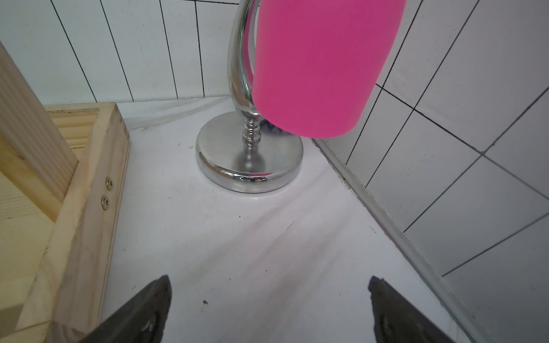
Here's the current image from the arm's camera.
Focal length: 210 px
Q1. Estimate the true distance between the spot at column 425, row 104 and the spot at column 488, row 61. [millimetres]
A1. 64 mm

Q2. camera to the spot at column 196, row 158 distance pls
[millimetres]
A2. 279 mm

Q3. Let me know the depth of the spot at column 425, row 104. [millimetres]
A3. 270 mm

Q4. More than 30 mm between the camera and the spot at column 95, row 341? Reply YES or NO.
A4. YES

Q5. How far is the spot at column 92, row 88 to the spot at column 196, row 158, in millimetres?
A5. 236 mm

Q6. Which sits in front relative to the camera, the spot at column 464, row 265 or the spot at column 213, row 109?
A6. the spot at column 464, row 265

